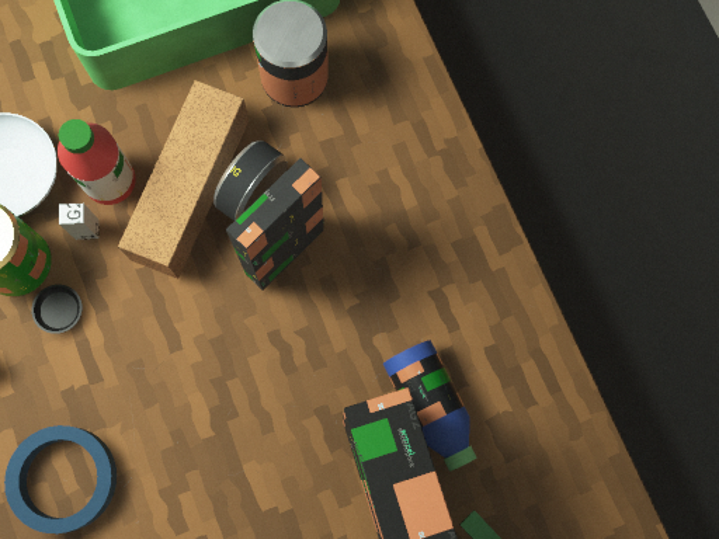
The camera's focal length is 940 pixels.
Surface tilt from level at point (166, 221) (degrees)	0
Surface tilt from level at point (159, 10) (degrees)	0
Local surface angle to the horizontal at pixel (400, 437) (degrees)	0
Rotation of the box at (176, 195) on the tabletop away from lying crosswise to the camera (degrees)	69
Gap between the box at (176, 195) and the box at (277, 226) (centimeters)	6.3
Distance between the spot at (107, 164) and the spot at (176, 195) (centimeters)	7.4
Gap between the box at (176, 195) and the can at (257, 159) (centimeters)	1.1
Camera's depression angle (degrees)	77
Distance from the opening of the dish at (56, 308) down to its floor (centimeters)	0.8
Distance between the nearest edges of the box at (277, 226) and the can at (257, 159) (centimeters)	3.4
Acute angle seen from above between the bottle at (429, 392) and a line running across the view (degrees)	64
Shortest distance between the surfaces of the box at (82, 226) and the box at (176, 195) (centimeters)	4.1
